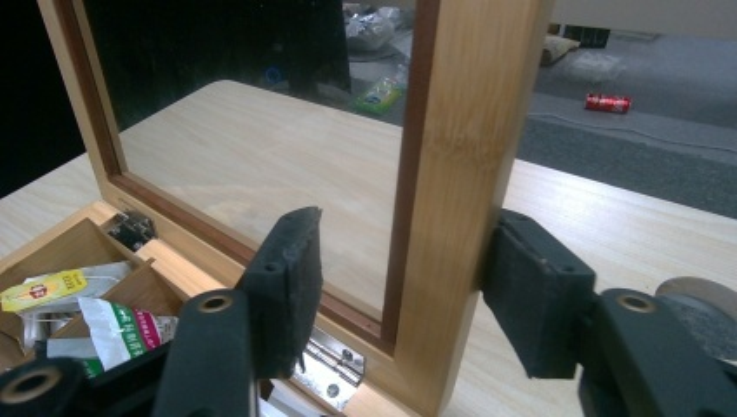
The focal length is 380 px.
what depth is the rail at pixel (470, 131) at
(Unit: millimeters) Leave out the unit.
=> 78
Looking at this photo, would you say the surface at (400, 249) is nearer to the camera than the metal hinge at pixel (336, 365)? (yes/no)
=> Yes
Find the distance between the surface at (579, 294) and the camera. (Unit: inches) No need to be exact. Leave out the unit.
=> 3
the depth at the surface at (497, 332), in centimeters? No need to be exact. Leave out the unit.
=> 21
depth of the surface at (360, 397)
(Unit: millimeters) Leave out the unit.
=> 127
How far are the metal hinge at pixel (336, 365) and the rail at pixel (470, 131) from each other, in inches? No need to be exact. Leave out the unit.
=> 4
